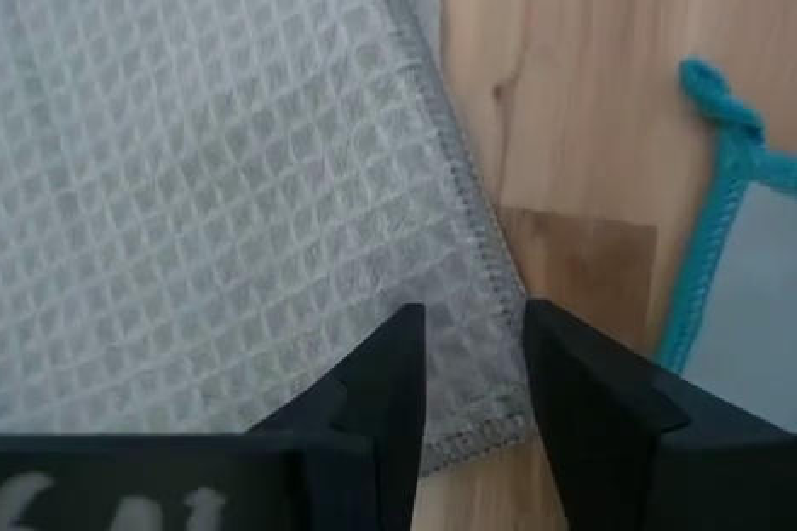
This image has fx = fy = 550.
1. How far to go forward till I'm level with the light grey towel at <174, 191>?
About 26 millimetres
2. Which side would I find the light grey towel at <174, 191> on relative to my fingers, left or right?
Left
